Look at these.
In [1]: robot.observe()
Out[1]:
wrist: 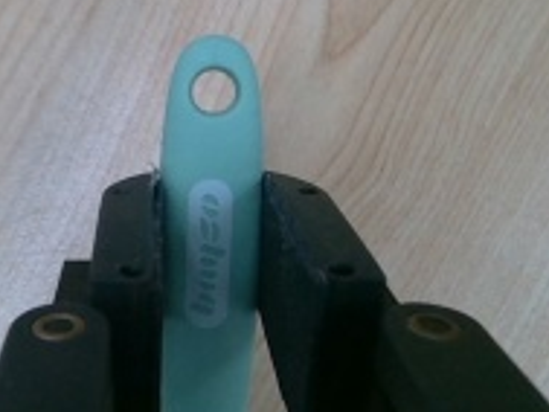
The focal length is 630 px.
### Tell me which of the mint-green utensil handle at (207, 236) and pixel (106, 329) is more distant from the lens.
the mint-green utensil handle at (207, 236)

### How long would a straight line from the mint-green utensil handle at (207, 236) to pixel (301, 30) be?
2.6 inches

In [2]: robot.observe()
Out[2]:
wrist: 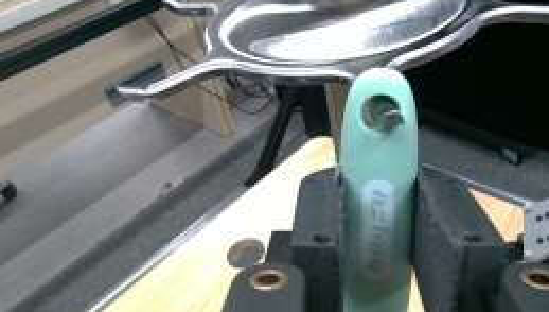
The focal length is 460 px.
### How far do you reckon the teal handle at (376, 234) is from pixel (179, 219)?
60.3 inches

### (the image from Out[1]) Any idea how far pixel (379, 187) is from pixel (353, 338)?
3.0 inches

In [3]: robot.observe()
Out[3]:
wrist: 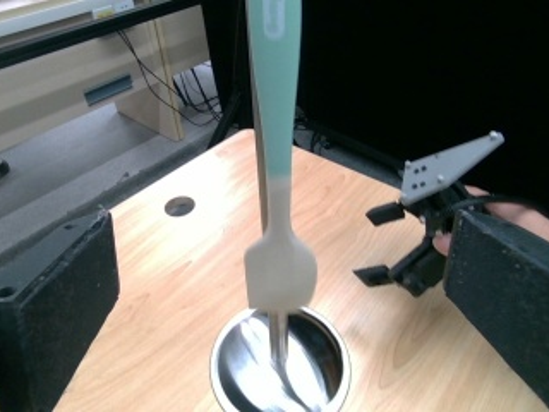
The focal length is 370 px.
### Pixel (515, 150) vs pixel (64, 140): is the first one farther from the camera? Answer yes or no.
no

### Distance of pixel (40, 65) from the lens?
48.8 inches

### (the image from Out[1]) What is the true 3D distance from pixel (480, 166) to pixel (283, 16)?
2.3 inches

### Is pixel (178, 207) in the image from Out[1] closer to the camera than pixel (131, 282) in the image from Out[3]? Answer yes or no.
yes

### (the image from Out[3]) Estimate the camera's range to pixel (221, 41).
64.1 inches

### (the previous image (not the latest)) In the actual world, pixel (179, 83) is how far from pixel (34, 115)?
56.6 inches

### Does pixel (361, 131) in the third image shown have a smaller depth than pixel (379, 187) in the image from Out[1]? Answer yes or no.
no

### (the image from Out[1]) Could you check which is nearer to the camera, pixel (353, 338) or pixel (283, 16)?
pixel (353, 338)

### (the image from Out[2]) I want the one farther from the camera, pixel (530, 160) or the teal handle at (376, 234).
pixel (530, 160)

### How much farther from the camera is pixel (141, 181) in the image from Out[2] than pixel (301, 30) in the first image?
64.7 inches

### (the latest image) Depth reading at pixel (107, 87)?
58.0 inches

